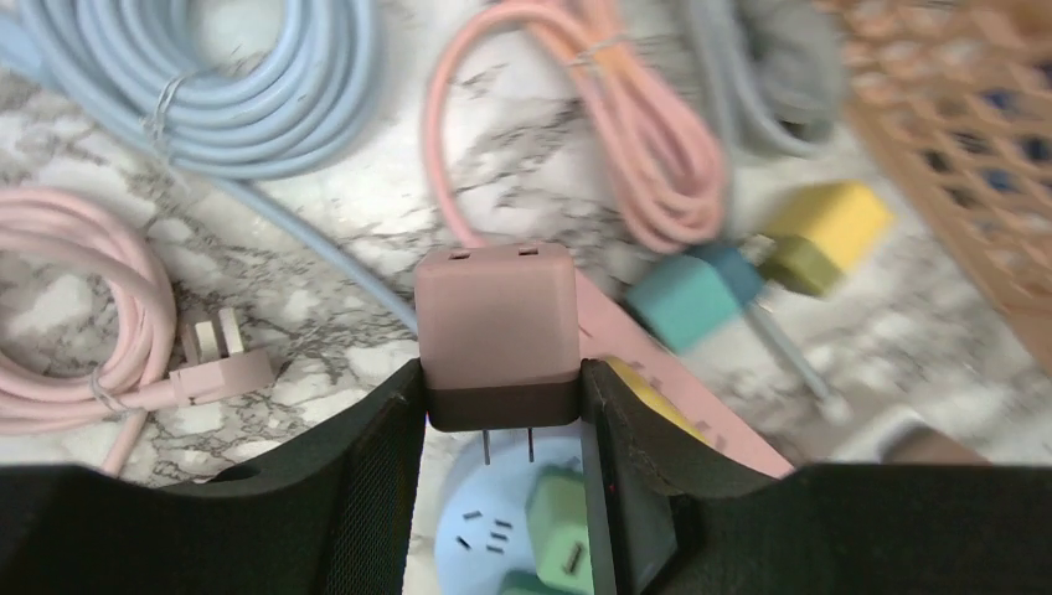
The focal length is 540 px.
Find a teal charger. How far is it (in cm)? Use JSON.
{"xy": [702, 284], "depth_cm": 21.1}
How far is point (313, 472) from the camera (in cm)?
7.2
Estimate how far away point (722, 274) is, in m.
0.210
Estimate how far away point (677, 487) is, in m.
0.063
